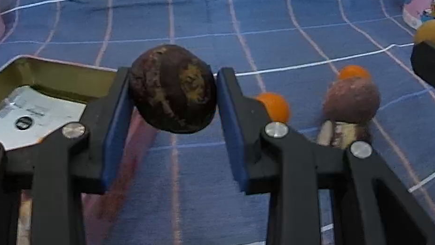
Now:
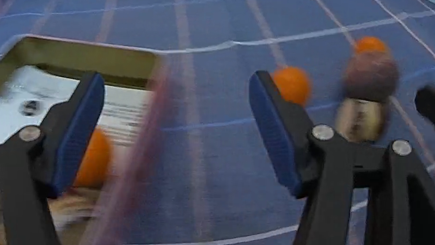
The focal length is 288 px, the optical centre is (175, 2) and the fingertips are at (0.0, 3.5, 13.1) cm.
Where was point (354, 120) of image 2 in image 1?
[331, 140]
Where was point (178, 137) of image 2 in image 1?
[158, 155]
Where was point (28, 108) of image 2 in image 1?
[22, 123]
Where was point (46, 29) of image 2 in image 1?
[44, 54]
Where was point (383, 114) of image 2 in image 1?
[362, 135]
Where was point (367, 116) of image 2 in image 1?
[345, 136]
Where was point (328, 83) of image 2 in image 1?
[310, 110]
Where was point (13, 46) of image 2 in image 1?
[13, 65]
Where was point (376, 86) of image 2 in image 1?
[355, 109]
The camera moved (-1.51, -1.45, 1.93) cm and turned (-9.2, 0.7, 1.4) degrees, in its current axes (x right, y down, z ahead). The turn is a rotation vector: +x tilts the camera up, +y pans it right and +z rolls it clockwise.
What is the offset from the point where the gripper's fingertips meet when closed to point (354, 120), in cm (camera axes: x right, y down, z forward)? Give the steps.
Match in image 1: (331, 140)
Lens distortion: large, but it has little effect on this depth
Corrected for the turn = (331, 140) rotated by (9.2, -0.7, -1.4) degrees = (320, 83)
Parallax in y = 83 - 120 = -37 px
Pixels from centre = 83 - 2 = 81 px
Depth = (focal length * move down - pixels from centre * move ahead) / parallax = (288 * (-1.45) - 81 * 1.93) / (-37) = (-417.6 - 156.33) / (-37) = -573.93 / (-37) = 15.5 cm
Right of the camera ≈ 12.1 cm
Down from the camera ≈ 8.0 cm
Offset = (right, down, depth) - fingertips = (12.1, 8.0, 15.5) - (0.0, 3.5, 13.1) = (12.1, 4.5, 2.4) cm
Between the fingers? no
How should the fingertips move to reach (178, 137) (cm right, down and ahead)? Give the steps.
Match in image 1: (158, 155)
Lens distortion: too large to triangulate
Depth ≈ 19.4 cm
Right of the camera ≈ 0.3 cm
Down from the camera ≈ 9.8 cm
Offset = (right, down, depth) - fingertips = (0.3, 9.8, 19.4) - (0.0, 3.5, 13.1) = (0.3, 6.3, 6.3) cm
Between the fingers? no
